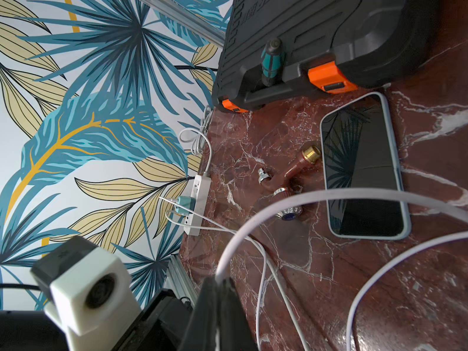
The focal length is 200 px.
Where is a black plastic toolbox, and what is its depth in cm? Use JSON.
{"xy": [321, 30], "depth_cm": 22.3}
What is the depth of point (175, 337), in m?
0.147
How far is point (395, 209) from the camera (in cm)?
19.0
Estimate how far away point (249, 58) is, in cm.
35.2
